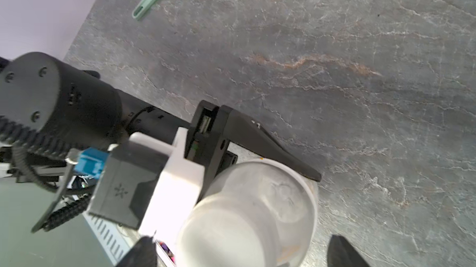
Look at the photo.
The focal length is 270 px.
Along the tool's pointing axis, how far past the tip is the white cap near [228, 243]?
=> 8 millimetres
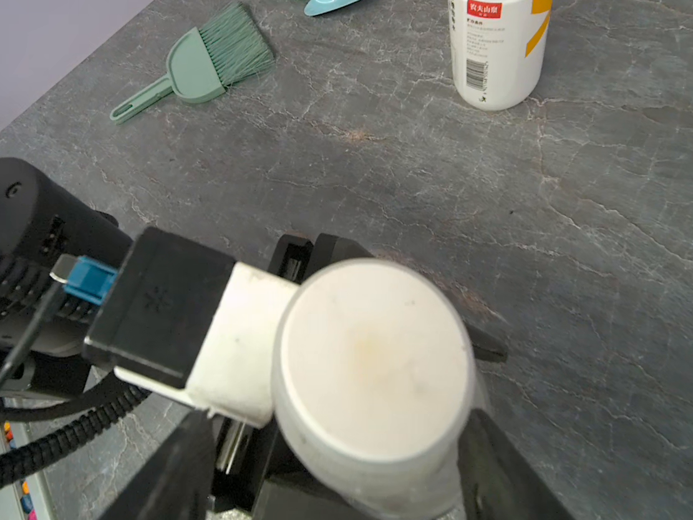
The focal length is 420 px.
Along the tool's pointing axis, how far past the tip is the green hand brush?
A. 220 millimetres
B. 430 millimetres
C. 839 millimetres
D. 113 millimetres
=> B.
